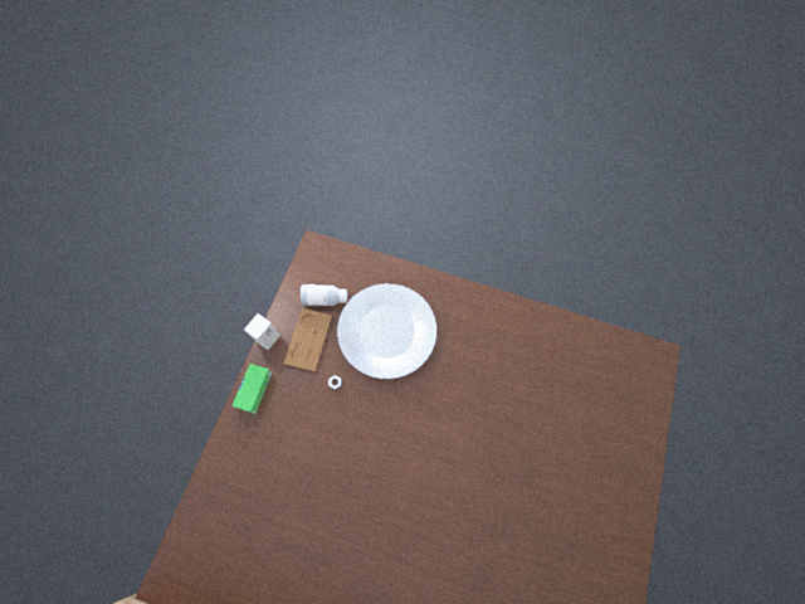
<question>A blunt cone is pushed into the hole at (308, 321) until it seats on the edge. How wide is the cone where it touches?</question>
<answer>About 1.4 inches.</answer>
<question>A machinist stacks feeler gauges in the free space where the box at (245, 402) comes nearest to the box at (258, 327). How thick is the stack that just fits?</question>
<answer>About 1.8 inches.</answer>
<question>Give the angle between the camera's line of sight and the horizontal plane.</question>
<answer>About 69°.</answer>
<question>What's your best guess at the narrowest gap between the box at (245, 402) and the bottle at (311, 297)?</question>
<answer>About 6.5 inches.</answer>
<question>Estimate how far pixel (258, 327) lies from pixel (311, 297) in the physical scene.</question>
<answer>About 5.5 inches.</answer>
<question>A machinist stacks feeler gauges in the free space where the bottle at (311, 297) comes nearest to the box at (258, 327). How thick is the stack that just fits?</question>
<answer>About 3.2 inches.</answer>
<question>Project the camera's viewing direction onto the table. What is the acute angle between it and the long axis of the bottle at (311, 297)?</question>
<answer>About 89°.</answer>
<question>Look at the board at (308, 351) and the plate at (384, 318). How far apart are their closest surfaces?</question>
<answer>About 0.8 inches.</answer>
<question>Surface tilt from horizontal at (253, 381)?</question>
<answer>About 1°.</answer>
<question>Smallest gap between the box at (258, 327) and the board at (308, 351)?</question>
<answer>About 1.2 inches.</answer>
